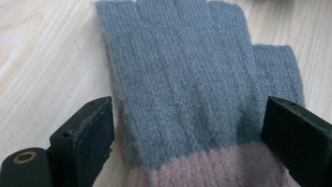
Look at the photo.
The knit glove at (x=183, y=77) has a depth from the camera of 10.2 centimetres.
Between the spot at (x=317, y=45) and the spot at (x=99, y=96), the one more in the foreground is the spot at (x=99, y=96).
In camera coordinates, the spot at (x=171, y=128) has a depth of 9.4 centimetres.
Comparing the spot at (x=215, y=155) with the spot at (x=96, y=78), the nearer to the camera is the spot at (x=215, y=155).
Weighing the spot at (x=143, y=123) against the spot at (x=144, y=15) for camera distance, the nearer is the spot at (x=143, y=123).
